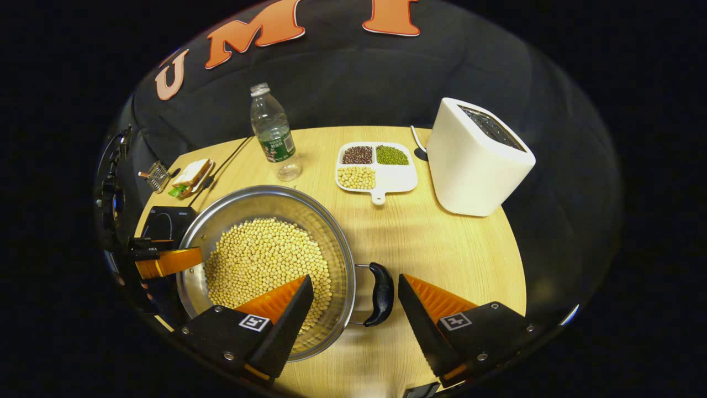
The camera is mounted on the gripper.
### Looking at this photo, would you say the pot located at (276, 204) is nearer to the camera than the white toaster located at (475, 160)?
no

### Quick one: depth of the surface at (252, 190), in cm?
The depth is 22.8 centimetres.

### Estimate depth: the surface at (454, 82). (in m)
I'd estimate 0.369 metres.

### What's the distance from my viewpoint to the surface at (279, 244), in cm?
Maybe 23.9 centimetres.

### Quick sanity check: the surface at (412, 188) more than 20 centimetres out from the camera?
yes

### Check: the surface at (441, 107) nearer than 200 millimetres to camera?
no

